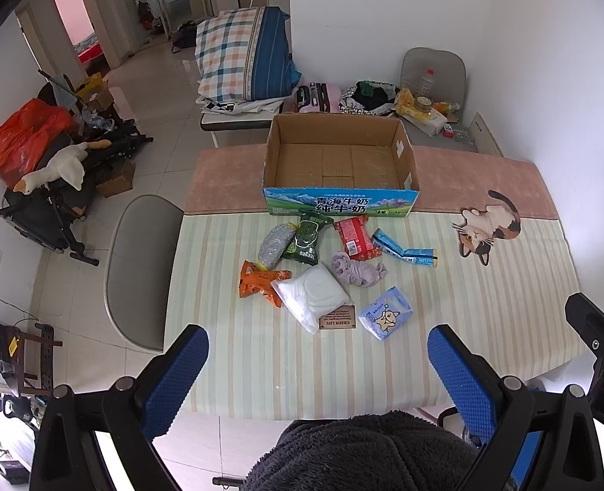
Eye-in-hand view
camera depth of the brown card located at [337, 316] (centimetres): 52.7
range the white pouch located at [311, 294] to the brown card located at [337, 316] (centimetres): 8.3
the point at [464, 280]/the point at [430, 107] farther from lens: point at [430, 107]
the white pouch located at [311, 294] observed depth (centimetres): 49.5
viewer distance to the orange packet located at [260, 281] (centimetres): 52.4
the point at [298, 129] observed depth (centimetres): 67.3
